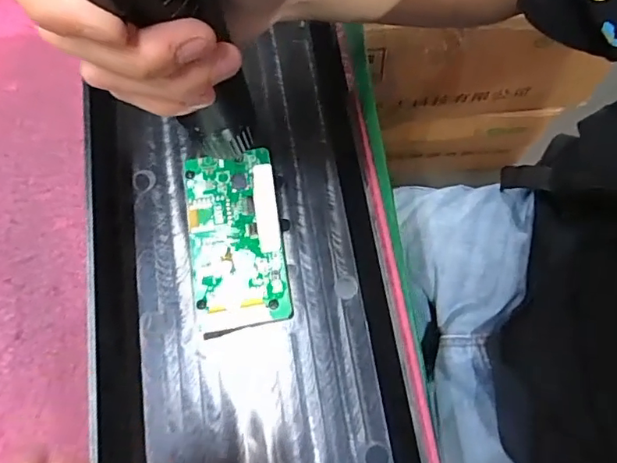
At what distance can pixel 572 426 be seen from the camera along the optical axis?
15.35 inches

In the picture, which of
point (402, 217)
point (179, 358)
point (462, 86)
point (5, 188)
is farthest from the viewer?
point (462, 86)

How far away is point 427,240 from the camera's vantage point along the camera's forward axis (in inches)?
19.19

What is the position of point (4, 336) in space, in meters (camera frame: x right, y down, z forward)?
(-0.155, 0.052, 0.298)

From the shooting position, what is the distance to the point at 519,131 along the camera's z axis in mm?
911

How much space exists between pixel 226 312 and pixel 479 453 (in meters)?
0.284

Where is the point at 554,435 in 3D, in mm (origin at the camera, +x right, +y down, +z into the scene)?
(180, 146, 397)

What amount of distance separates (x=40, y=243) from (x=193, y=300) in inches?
3.78

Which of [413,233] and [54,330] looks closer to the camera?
[54,330]

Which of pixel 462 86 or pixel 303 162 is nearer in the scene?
pixel 303 162

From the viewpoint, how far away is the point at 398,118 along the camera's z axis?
0.870 metres

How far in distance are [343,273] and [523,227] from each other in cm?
25.5

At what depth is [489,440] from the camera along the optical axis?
45.1 cm

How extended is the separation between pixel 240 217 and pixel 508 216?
0.938 ft

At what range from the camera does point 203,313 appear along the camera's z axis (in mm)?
282

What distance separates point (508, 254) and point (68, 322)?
346 millimetres

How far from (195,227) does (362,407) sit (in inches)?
4.97

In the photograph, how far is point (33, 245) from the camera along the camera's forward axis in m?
0.310

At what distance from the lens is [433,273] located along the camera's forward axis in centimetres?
49.6

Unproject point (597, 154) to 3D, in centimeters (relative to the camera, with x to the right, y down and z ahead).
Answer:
(19.4, -5.2, 34.4)

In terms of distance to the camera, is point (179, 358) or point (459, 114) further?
point (459, 114)

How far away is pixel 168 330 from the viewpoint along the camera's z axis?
0.291 meters

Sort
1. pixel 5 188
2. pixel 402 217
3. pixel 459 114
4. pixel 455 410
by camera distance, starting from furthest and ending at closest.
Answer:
pixel 459 114 → pixel 402 217 → pixel 455 410 → pixel 5 188
